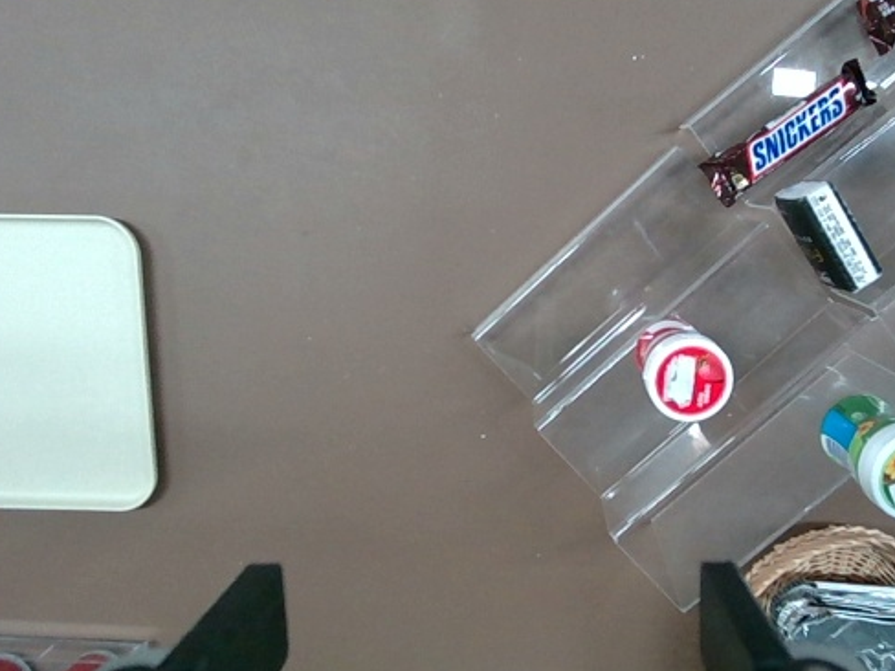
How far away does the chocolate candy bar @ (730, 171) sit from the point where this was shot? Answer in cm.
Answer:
about 52.2 centimeters
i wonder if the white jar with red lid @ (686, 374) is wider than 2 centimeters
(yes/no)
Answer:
yes
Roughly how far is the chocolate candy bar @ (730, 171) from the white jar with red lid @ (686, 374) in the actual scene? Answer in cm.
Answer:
about 18.9 centimeters
